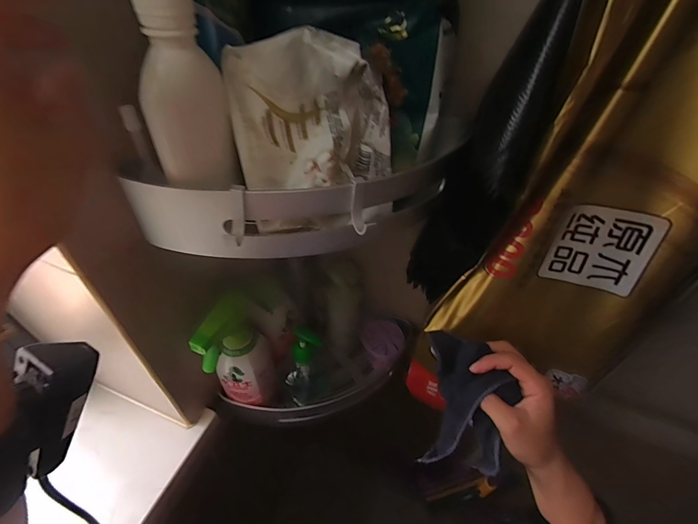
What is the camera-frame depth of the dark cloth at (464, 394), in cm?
34.9
